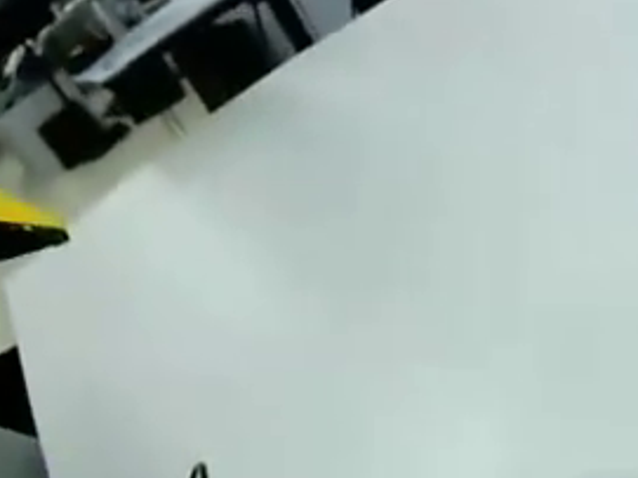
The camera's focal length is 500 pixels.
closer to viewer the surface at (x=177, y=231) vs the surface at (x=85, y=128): the surface at (x=177, y=231)
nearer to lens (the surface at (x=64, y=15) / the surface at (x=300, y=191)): the surface at (x=300, y=191)
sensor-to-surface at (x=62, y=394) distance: 0.258 m
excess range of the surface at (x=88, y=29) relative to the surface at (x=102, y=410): 3.295 m
